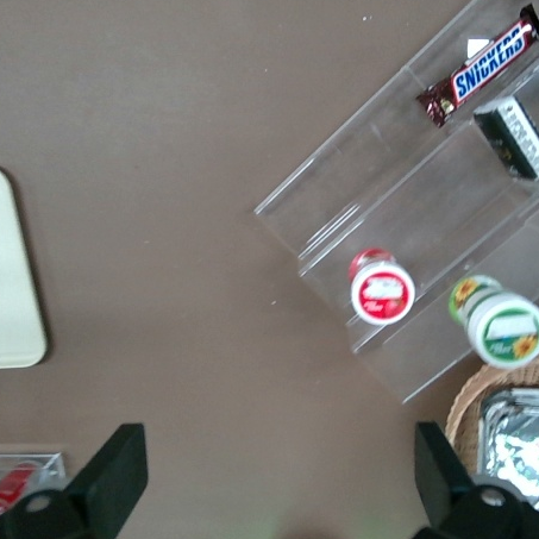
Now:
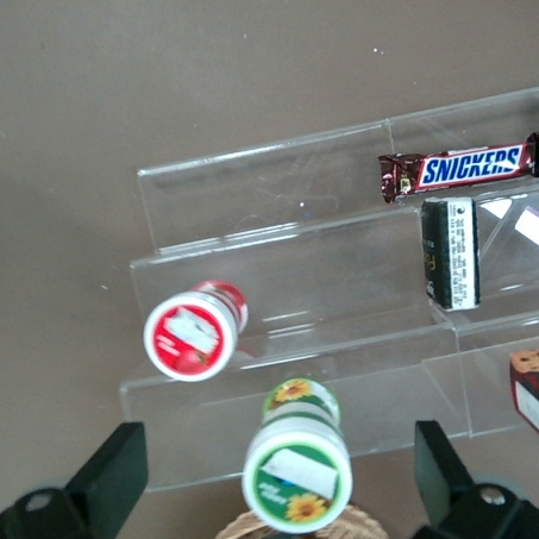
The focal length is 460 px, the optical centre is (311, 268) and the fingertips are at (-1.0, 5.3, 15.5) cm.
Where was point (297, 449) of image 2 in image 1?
[501, 315]
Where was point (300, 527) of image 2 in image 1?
[526, 359]
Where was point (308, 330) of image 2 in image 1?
[443, 247]
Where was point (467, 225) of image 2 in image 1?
[519, 115]
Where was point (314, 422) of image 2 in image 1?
[500, 295]
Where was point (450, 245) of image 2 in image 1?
[514, 136]
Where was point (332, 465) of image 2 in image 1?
[527, 312]
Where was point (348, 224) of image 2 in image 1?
[428, 160]
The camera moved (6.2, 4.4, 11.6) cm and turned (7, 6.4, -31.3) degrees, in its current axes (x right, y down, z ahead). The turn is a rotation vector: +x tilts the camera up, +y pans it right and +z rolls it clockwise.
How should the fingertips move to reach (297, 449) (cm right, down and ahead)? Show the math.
Same point in image 1: (501, 315)
Lens distortion: small
Without the rotation = (501, 315) rotated by (-7, -6.4, 31.3) degrees = (385, 447)
Shift in x = 385 − 297 = 88 px
Pixels from centre = 385 − 311 = 74 px
Depth = (focal length × move right − pixels from centre × move ahead) / shift = (460 × 6.2 − 74 × 11.6) / 88 = (2852 − 858.4) / 88 = 1993.6 / 88 = 22.7 cm
Right of the camera = (x − centre x) × depth / focal length = (297 − 311) × 22.7 / 460 = -0.7 cm
Down from the camera = (y − centre y) × depth / focal length = (449 − 268) × 22.7 / 460 = 8.9 cm
Offset = (right, down, depth) − fingertips = (-0.7, 8.9, 22.7) − (-1.0, 5.3, 15.5) = (0.3, 3.6, 7.2) cm
Is that point where the fingertips would close? no
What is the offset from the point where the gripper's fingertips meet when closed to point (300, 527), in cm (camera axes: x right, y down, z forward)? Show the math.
Same point in image 1: (526, 359)
Lens distortion: small
Without the rotation = (526, 359) rotated by (-7, -6.4, 31.3) degrees = (384, 499)
Shift in x = 384 − 300 = 84 px
Pixels from centre = 384 − 311 = 73 px
Depth = (focal length × move right − pixels from centre × move ahead) / shift = (460 × 6.2 − 73 × 11.6) / 84 = (2852 − 846.8) / 84 = 2005.2 / 84 = 23.9 cm
Right of the camera ≈ -0.6 cm
Down from the camera ≈ 13.7 cm
Offset = (right, down, depth) − fingertips = (-0.6, 13.7, 23.9) − (-1.0, 5.3, 15.5) = (0.4, 8.4, 8.4) cm
Is that point where the fingertips would close? no
